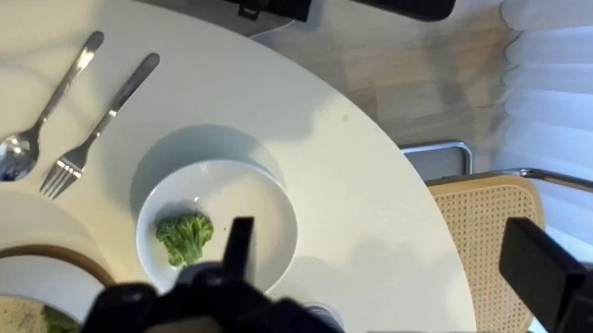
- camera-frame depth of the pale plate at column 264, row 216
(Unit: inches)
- 22.1 in.
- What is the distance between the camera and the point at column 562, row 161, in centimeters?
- 132.2 cm.
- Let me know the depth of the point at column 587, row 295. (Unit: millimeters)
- 104 mm.
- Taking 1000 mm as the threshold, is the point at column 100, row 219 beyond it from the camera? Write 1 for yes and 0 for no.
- 0
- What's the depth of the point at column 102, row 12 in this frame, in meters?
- 0.474 m.
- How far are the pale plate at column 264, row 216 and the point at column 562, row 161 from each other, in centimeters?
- 110.7 cm.
